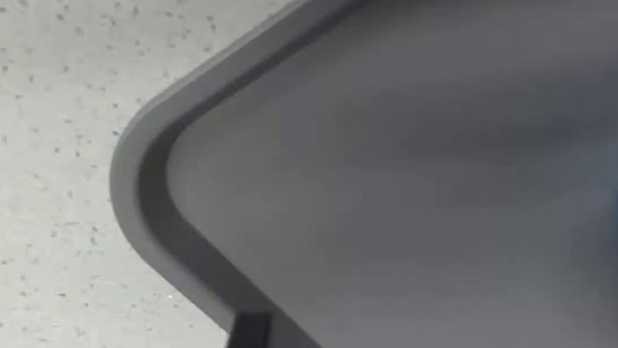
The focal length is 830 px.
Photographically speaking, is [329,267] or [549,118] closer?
[549,118]

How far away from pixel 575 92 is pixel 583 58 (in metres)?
0.01

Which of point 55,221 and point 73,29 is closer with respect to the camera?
point 73,29

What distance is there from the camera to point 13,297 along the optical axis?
384mm

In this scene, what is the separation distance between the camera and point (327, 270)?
37.1 cm

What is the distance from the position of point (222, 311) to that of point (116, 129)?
90mm

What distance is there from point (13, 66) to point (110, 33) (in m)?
0.04

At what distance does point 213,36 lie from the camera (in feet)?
1.02

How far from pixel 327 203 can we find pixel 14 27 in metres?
0.14

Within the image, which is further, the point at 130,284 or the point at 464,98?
the point at 130,284

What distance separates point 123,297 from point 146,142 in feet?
0.32

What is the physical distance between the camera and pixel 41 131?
0.34m

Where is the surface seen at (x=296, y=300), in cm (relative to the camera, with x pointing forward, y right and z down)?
(38.1, -0.6, 5.9)

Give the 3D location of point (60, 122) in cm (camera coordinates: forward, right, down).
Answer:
(33.4, -9.7, -2.0)

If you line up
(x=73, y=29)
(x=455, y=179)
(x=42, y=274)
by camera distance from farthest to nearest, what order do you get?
(x=42, y=274)
(x=455, y=179)
(x=73, y=29)

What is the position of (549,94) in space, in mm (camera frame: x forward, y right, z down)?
(323, 93, -30)

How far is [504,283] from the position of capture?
37.6 cm

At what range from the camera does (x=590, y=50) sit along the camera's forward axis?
1.026 feet

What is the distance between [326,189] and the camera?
1.139 feet

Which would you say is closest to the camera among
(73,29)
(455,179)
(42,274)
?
(73,29)

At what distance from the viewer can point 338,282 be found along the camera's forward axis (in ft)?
1.23

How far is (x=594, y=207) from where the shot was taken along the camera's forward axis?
1.154ft

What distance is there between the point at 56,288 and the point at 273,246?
103 millimetres
